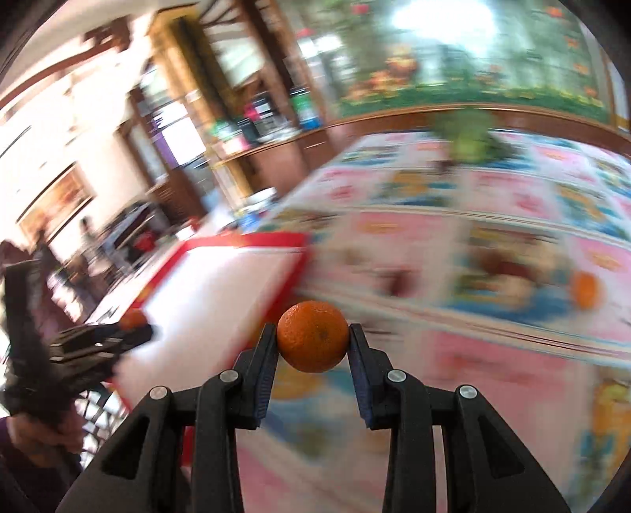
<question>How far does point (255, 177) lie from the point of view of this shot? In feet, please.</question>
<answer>6.6 ft</answer>
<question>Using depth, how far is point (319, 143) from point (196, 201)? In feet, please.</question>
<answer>8.5 ft</answer>
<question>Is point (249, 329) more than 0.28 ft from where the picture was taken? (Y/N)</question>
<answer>Y</answer>
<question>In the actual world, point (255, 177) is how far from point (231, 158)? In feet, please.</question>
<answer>1.1 ft</answer>
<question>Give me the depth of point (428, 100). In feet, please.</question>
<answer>2.9 ft</answer>
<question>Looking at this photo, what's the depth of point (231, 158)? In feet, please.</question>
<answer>5.6 ft</answer>
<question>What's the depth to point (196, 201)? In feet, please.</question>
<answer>10.5 ft</answer>
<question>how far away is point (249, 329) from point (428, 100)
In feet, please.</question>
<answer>4.2 ft</answer>
